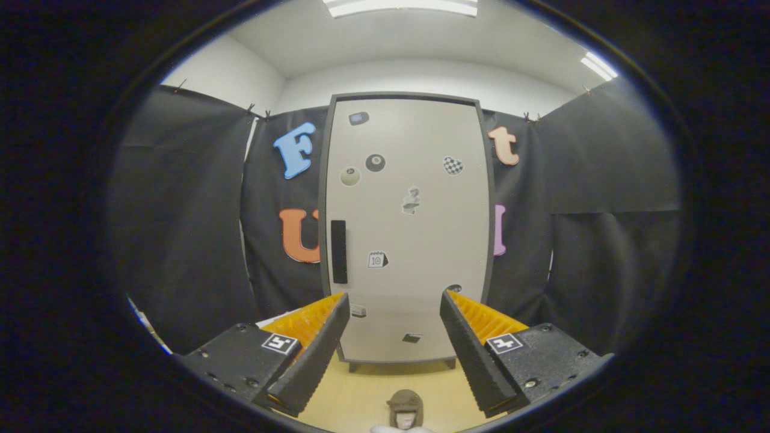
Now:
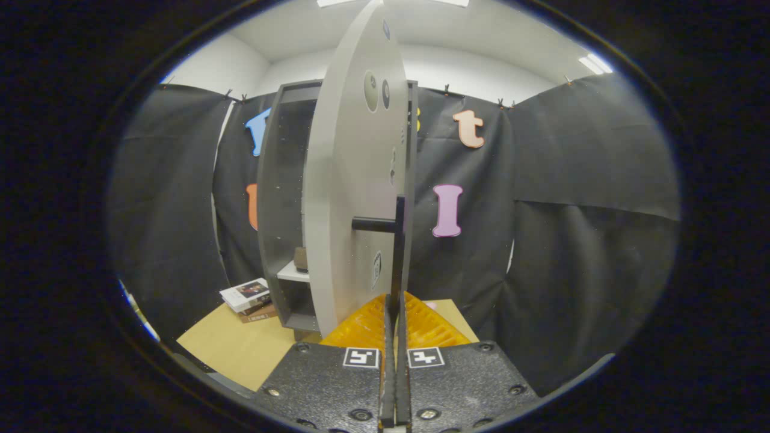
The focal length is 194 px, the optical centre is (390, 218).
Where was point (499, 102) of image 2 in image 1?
[525, 116]
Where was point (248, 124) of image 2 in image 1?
[276, 143]
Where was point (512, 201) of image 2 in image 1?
[549, 215]
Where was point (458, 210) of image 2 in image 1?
[502, 229]
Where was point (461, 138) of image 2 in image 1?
[499, 155]
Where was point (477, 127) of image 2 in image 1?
[512, 144]
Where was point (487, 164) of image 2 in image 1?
[524, 181]
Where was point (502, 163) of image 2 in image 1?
[537, 178]
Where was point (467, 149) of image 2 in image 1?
[505, 167]
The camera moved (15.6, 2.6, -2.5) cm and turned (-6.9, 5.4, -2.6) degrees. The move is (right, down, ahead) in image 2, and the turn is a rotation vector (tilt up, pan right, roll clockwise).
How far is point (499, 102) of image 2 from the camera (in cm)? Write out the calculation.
In image 1: (525, 116)
Lens distortion: too large to triangulate
Estimated depth ≈ 93.9 cm
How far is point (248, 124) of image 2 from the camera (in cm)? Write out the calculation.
In image 1: (276, 143)
Lens distortion: too large to triangulate
Estimated depth ≈ 82.8 cm
